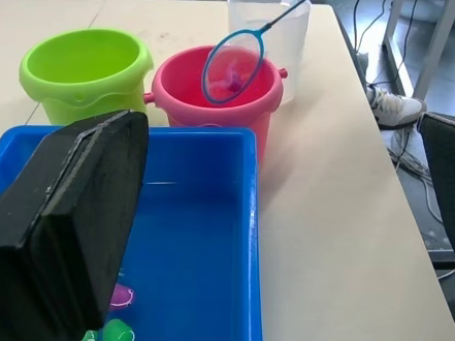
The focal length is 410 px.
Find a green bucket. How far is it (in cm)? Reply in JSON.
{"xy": [71, 74], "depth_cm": 40.9}
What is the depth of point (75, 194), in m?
0.061
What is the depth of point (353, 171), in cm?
41.6
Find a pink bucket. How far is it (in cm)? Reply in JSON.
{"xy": [176, 93], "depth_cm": 37.8}
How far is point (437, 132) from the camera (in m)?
0.093
